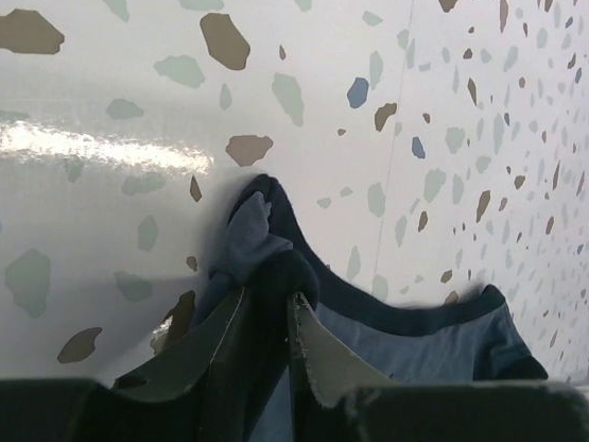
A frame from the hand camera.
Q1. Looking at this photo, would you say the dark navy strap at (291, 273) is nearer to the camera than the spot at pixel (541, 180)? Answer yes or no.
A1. Yes

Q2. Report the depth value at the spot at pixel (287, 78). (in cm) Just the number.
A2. 16.4

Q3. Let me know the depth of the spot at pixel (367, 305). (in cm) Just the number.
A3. 21.4

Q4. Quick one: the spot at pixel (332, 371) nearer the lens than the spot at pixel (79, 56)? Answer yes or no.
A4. Yes

